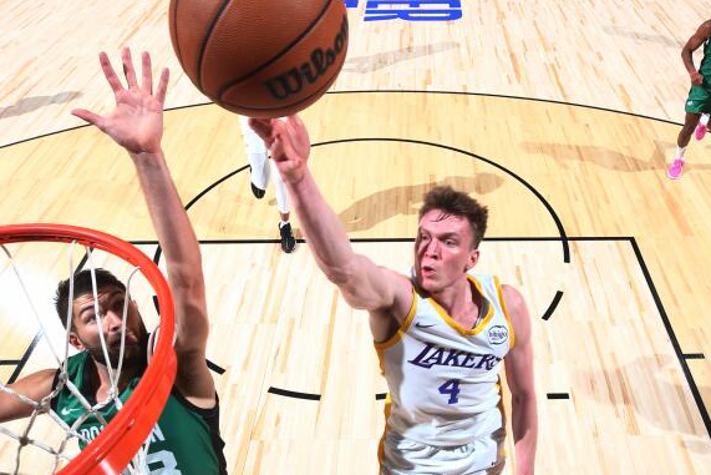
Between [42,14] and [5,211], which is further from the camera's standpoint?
[42,14]

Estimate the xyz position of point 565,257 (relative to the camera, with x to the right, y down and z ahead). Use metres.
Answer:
(1.46, 0.14, 4.51)

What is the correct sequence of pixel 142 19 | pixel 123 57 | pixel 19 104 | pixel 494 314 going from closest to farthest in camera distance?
pixel 123 57, pixel 494 314, pixel 19 104, pixel 142 19

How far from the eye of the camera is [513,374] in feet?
7.52

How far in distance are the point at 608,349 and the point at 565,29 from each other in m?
5.44

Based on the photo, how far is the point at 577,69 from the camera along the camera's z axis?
7069 mm

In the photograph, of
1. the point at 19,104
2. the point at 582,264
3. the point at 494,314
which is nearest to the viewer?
the point at 494,314

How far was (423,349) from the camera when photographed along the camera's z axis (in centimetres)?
208

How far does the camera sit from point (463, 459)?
2.23m

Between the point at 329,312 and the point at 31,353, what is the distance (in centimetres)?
178

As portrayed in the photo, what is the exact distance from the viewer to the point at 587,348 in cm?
385

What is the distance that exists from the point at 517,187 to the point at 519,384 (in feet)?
10.2

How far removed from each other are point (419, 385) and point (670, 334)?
2486mm

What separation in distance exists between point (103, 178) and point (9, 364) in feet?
6.67

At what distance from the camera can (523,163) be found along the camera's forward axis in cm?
546

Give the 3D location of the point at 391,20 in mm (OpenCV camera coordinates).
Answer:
(461, -2753, 8292)

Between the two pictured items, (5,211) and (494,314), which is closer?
(494,314)

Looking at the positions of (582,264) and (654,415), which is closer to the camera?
(654,415)

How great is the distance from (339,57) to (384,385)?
83.0 inches

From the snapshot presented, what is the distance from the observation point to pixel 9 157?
18.9 ft

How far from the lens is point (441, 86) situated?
672 centimetres

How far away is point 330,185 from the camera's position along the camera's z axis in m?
5.26

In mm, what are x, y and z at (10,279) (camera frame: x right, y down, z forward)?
(-2330, 287, 4412)
